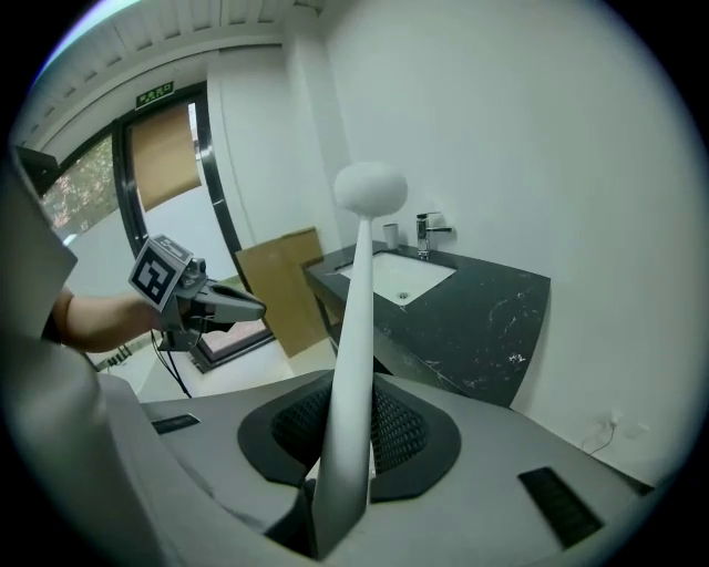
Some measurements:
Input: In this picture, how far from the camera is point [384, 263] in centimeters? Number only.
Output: 87.3
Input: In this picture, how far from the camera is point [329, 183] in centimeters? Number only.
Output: 107.8
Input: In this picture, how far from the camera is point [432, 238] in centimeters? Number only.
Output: 83.5
